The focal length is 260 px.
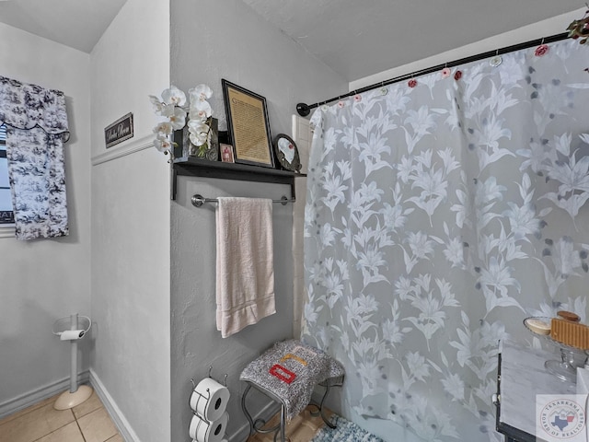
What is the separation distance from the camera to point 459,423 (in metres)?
1.17

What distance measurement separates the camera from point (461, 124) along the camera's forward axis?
1115 millimetres

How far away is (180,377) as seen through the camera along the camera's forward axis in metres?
1.15

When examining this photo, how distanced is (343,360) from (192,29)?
6.14ft

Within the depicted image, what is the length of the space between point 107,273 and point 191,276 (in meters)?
0.85

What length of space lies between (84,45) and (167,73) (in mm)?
1192

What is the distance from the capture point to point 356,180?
142cm

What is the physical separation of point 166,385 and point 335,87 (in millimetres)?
2176

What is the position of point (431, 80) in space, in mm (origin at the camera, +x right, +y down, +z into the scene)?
(622, -639, 1174)

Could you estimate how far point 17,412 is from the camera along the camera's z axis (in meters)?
1.58

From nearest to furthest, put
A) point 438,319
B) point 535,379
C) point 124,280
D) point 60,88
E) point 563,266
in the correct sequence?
1. point 535,379
2. point 563,266
3. point 438,319
4. point 124,280
5. point 60,88

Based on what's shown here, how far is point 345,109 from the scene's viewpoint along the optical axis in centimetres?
146

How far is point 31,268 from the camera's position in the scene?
1624 mm

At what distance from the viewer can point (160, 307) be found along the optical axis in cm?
115

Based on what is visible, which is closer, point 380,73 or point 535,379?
point 535,379

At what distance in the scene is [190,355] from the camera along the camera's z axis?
3.87ft

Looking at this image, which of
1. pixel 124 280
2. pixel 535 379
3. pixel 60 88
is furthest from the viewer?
pixel 60 88

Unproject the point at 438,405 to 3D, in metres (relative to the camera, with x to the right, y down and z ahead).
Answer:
(0.68, 0.88, 1.23)

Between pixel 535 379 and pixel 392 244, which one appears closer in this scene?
pixel 535 379

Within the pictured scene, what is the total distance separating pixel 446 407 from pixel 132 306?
163 cm

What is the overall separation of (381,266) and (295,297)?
648 millimetres

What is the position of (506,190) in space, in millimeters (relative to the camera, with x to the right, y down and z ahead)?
(849, -123, 1032)

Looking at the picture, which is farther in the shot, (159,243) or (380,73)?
(380,73)
